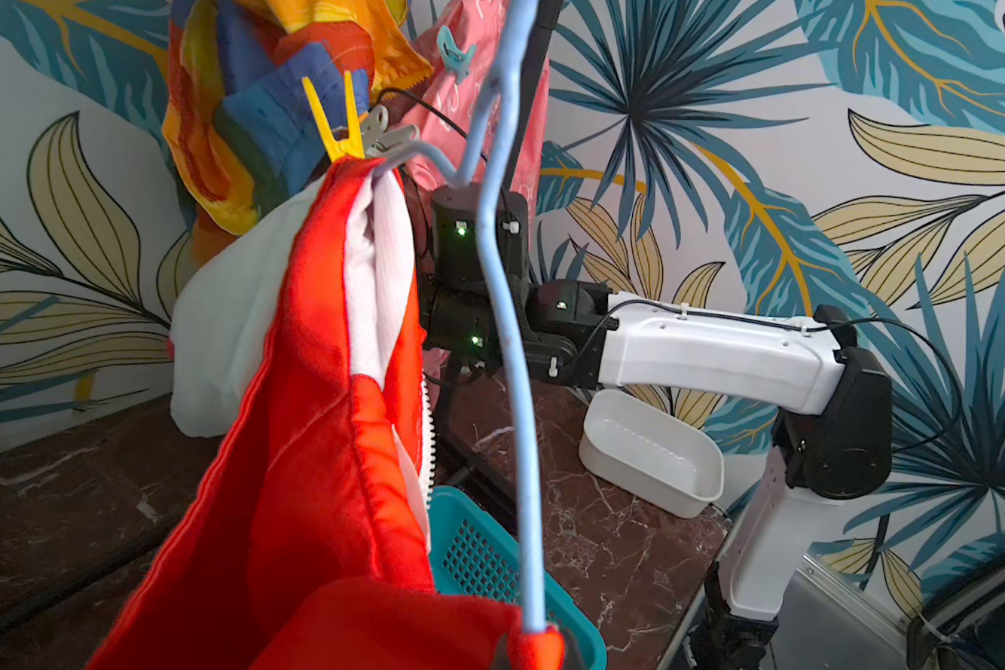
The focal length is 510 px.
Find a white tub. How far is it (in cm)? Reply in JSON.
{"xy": [664, 448], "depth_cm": 93.7}
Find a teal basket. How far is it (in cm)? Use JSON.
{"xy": [473, 549], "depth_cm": 61.1}
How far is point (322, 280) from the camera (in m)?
0.175
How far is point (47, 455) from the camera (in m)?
0.597
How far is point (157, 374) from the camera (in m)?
0.733
